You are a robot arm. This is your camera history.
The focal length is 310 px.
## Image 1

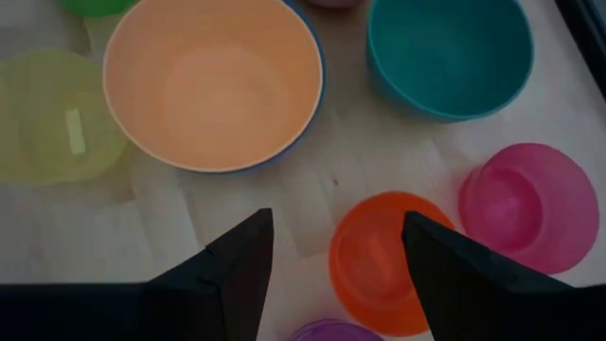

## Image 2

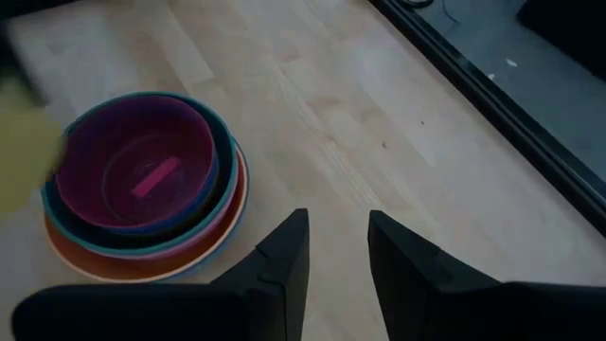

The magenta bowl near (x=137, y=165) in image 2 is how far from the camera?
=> Along the camera's viewing axis, the magenta bowl near (x=137, y=165) in image 2 is 285 millimetres out.
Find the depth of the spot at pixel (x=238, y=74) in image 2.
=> Seen from the camera, the spot at pixel (x=238, y=74) in image 2 lies at a depth of 436 millimetres.
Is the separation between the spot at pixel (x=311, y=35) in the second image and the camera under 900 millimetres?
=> yep
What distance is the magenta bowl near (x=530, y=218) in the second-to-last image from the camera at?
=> The image puts the magenta bowl near (x=530, y=218) in the second-to-last image at a depth of 322 millimetres.
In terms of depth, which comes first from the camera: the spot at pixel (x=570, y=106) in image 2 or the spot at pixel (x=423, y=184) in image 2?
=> When the spot at pixel (x=570, y=106) in image 2 and the spot at pixel (x=423, y=184) in image 2 are compared by distance to the camera, the closer is the spot at pixel (x=423, y=184) in image 2.
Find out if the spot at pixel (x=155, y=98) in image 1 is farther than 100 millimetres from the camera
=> yep
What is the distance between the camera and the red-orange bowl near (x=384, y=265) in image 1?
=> The range from the camera to the red-orange bowl near (x=384, y=265) in image 1 is 305 millimetres.
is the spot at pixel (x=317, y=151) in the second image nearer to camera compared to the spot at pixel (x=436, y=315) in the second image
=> nope
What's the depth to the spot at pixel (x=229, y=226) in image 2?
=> The spot at pixel (x=229, y=226) in image 2 lies at roughly 265 millimetres from the camera.
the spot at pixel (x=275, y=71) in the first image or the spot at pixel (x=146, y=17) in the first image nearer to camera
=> The spot at pixel (x=275, y=71) in the first image and the spot at pixel (x=146, y=17) in the first image differ in depth, and the closer of them is the spot at pixel (x=146, y=17) in the first image.
